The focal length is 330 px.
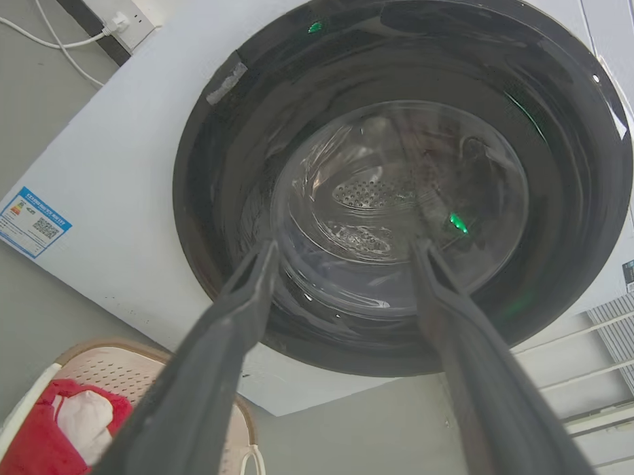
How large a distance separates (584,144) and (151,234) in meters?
0.500

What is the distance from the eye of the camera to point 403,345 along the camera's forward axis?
0.486 meters

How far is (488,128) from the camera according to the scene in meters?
0.317

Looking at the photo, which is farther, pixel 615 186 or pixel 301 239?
pixel 301 239

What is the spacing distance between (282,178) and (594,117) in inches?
12.35

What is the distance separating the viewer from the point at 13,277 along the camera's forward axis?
0.507m

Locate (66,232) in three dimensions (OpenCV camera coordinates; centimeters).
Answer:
(-33.2, -0.7, 46.7)

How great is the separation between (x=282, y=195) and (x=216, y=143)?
99 millimetres

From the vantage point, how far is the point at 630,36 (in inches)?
10.39

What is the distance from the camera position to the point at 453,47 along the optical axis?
0.267m

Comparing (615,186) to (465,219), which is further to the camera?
(465,219)

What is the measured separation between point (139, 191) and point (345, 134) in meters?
0.251

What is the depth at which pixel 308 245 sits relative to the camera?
0.463 meters

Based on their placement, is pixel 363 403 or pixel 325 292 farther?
pixel 363 403

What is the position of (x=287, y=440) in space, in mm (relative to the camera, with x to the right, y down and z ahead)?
(-65, 446, 746)

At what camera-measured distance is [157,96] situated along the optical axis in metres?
0.339

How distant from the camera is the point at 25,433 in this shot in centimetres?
40.0
